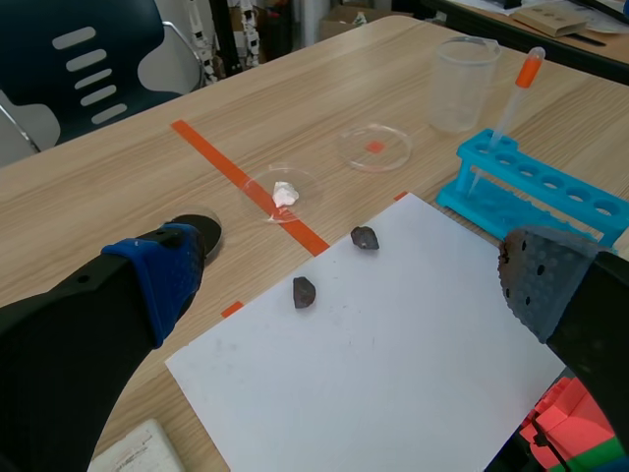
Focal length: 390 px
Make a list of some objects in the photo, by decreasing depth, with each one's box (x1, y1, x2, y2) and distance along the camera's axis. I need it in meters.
dark blue chair: [0, 0, 204, 144]; 0.981 m
cardboard box: [511, 4, 587, 37]; 0.837 m
clear petri dish: [337, 124, 412, 172]; 0.487 m
clear petri dish: [241, 163, 322, 223]; 0.438 m
clear plastic beaker: [429, 36, 500, 133]; 0.434 m
white powder chunk: [272, 182, 299, 208]; 0.414 m
clear petri dish: [166, 205, 224, 266]; 0.393 m
blue test tube rack: [436, 130, 629, 247]; 0.388 m
dark gray rock: [351, 226, 379, 250]; 0.365 m
dark gray rock: [293, 276, 315, 309]; 0.325 m
white paper sheet: [167, 195, 562, 472]; 0.303 m
plastic dropper: [468, 47, 545, 197]; 0.296 m

